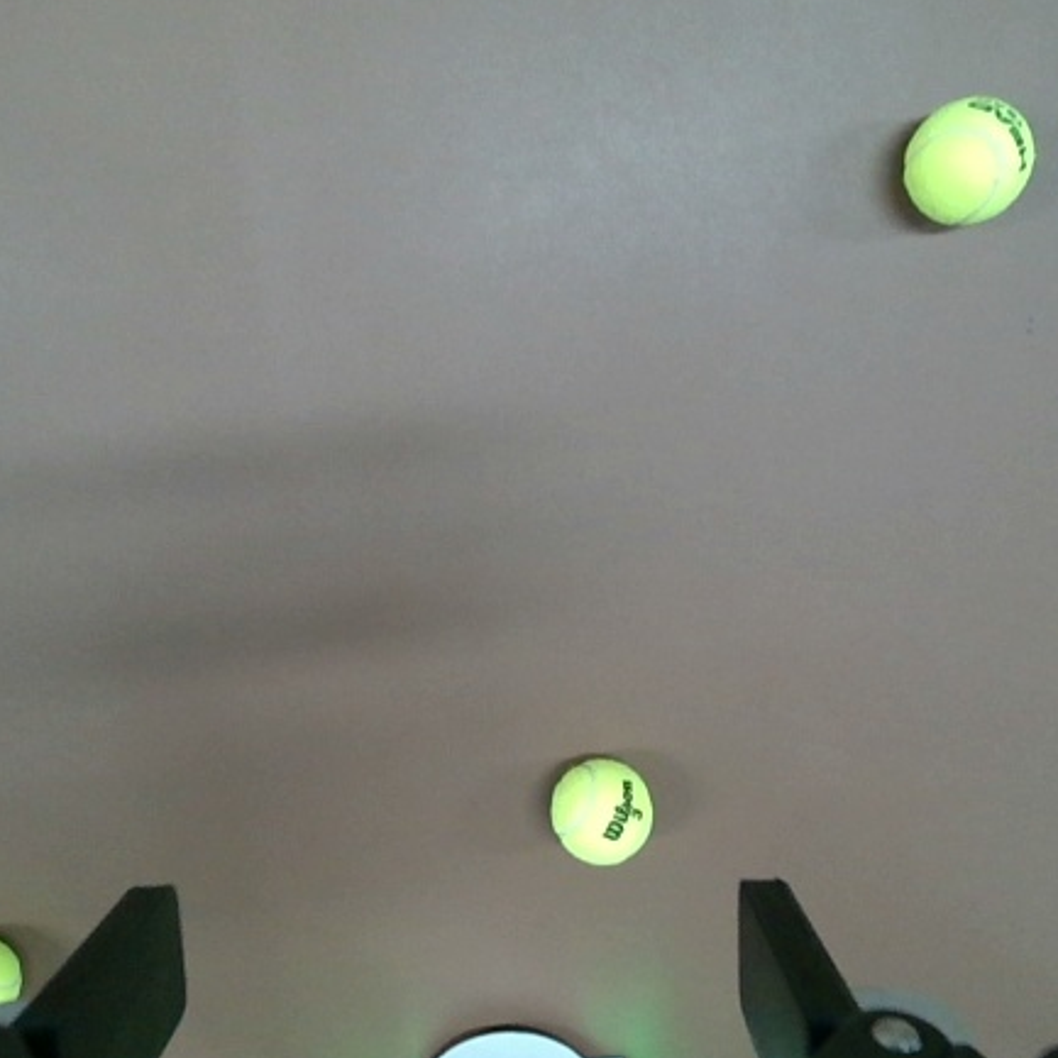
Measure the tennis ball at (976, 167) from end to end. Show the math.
Actual size ≈ 6.4 cm
Edges: (927, 118), (1010, 201)
Apparent size = √((1010 − 927)² + (201 − 118)²) = 117 px
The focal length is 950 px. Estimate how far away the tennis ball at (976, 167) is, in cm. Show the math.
Depth = focal length × actual size ÷ apparent size = 950 × 6.4 ÷ 117 = 52.0 cm
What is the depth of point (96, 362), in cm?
57.3
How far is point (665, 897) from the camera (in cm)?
68.8
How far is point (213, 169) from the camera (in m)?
0.544
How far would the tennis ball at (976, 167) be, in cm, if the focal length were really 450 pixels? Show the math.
Depth = focal length × actual size ÷ apparent size = 450 × 6.4 ÷ 117 = 24.6 cm
